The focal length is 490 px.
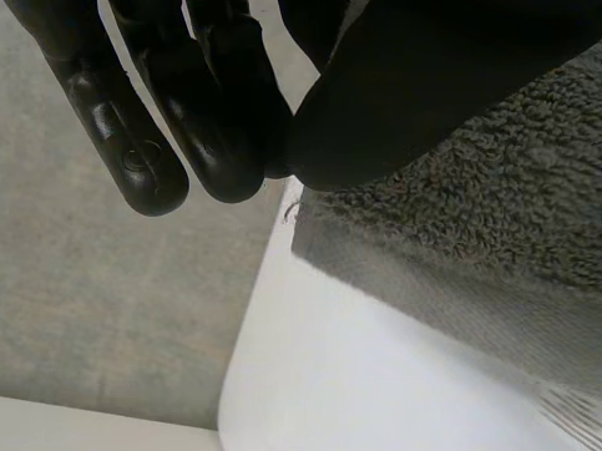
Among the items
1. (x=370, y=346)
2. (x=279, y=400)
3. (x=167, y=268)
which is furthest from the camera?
(x=167, y=268)

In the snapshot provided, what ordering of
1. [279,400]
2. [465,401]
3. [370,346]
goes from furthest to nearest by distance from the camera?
1. [279,400]
2. [370,346]
3. [465,401]

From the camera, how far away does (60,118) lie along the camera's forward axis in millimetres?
493

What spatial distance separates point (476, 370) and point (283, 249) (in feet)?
1.026

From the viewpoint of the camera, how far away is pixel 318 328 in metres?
0.409

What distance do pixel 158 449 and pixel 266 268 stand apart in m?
0.219

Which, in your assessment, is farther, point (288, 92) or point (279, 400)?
point (288, 92)

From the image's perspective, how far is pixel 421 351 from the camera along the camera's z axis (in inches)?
11.19

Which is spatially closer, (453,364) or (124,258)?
(453,364)

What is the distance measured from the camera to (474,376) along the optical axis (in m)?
0.244

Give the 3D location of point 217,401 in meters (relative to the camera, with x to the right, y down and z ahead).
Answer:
(-0.101, 0.212, 0.592)

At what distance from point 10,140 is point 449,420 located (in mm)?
472

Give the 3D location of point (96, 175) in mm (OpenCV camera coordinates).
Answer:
(-218, -54, 513)

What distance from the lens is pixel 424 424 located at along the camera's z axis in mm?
266

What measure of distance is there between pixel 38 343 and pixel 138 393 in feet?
0.408

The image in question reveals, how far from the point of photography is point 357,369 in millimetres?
340

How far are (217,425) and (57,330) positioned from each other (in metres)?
0.218

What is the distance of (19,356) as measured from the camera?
1.682 ft

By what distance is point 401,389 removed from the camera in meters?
0.290

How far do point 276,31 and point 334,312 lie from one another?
34.1cm

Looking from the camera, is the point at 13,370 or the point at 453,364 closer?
the point at 453,364

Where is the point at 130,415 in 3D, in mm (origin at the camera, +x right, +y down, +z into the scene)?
(-196, 218, 561)

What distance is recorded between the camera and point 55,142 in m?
0.495
